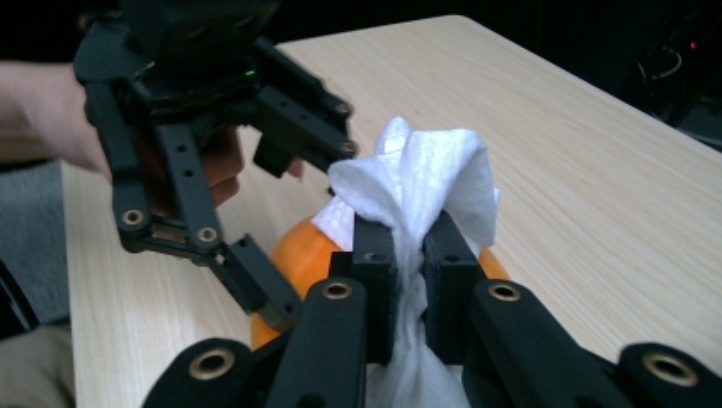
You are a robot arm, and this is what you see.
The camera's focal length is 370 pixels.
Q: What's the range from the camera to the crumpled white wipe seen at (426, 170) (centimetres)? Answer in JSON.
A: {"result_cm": 9.4}
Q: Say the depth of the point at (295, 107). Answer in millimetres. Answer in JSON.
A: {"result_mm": 164}
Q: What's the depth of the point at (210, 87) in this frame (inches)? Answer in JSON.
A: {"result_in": 5.7}
